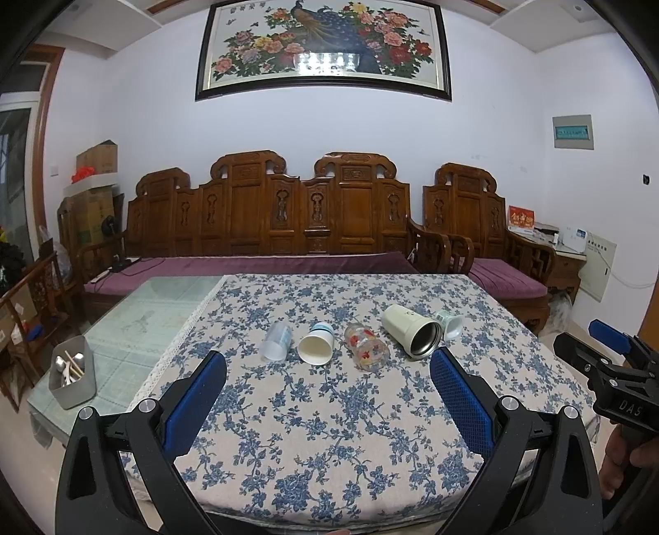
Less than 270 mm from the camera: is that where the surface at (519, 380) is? No.
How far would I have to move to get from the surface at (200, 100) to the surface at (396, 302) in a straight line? 1853 mm.
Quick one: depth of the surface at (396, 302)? 758 mm.
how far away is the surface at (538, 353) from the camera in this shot 473 mm.
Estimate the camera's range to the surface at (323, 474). 276 mm.
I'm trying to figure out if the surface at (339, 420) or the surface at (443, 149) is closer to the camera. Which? The surface at (339, 420).
